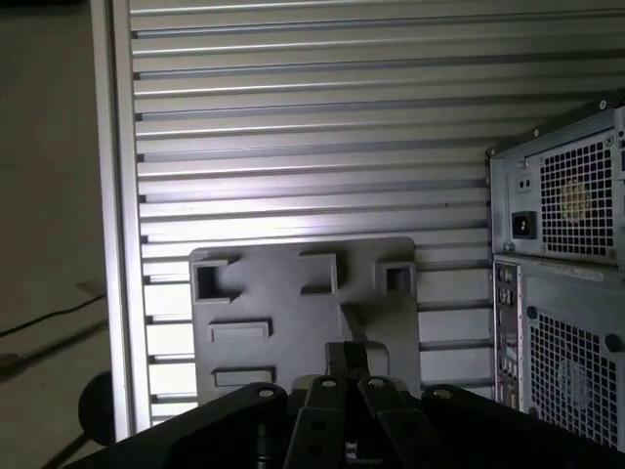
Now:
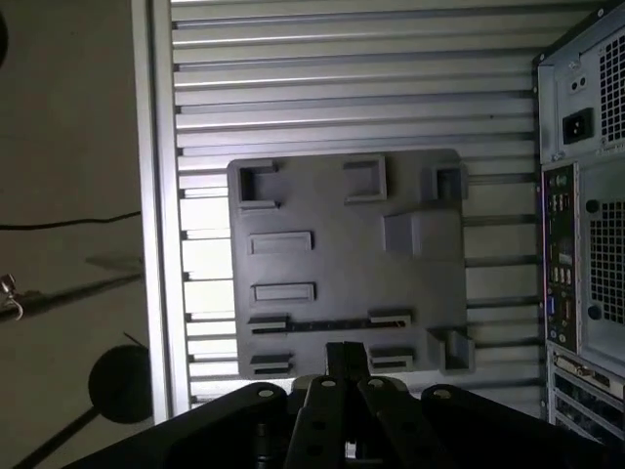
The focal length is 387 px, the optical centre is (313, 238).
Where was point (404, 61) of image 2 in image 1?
[361, 151]
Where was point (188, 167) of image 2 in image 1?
[152, 254]
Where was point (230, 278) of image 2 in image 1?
[193, 360]
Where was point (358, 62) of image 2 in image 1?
[316, 152]
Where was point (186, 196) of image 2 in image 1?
[150, 281]
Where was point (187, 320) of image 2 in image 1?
[151, 402]
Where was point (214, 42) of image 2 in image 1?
[175, 133]
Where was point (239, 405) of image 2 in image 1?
on the gripper
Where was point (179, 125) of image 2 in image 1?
[143, 214]
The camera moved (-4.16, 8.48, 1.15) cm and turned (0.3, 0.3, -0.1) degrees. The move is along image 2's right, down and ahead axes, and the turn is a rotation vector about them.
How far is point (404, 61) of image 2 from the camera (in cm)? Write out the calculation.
In image 1: (361, 151)
Lens distortion: small
Without the rotation = (361, 151) rotated by (-0.3, -0.3, 0.1) degrees = (359, 153)
Shift in y = 153 - 61 = 92 px
Pixels from centre = 153 - 238 = -85 px
Depth = (focal length * move down - pixels from centre * move ahead) / shift = (387 * 8.48 - (-85) * 1.15) / 92 = (3281.76 - (-97.75)) / 92 = 3379.51 / 92 = 36.7 cm
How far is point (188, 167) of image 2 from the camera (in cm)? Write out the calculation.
In image 1: (152, 254)
Lens distortion: small
Without the rotation = (152, 254) rotated by (-0.3, -0.3, 0.1) degrees = (150, 256)
Shift in y = 256 - 167 = 89 px
Pixels from centre = 256 - 238 = 18 px
Depth = (focal length * move down - pixels from centre * move ahead) / shift = (387 * 8.48 - 18 * 1.15) / 89 = (3281.76 - 20.7) / 89 = 3261.06 / 89 = 36.6 cm
